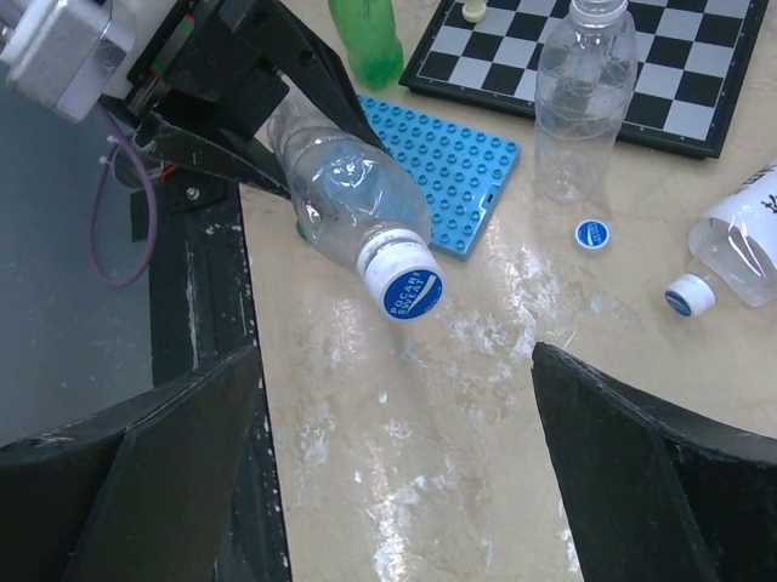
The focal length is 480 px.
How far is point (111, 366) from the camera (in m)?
0.477
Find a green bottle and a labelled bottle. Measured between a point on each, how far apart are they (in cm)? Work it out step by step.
Green bottle: pixel (366, 24), depth ≈ 45.5 cm
Labelled bottle: pixel (732, 241), depth ≈ 35.1 cm
Gap in the image plane ≈ 35.6 cm
Depth gap = 45.5 − 35.1 = 10.4 cm
Straight-line distance = √(gap in the image plane² + depth gap²) = √(35.6² + 10.4²) = 37.1 cm
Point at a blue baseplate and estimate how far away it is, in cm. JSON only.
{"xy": [459, 164], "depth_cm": 46.2}
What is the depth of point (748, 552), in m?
0.061
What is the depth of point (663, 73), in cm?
44.8
